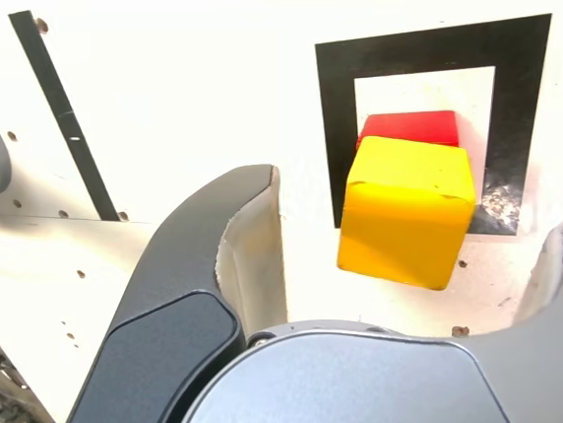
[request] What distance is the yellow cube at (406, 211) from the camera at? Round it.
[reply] 5 inches
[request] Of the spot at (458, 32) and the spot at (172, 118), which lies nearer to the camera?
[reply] the spot at (458, 32)
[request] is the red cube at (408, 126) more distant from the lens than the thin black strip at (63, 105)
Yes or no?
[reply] no
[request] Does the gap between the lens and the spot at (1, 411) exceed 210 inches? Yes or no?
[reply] no
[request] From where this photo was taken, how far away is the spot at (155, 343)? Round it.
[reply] 3 inches
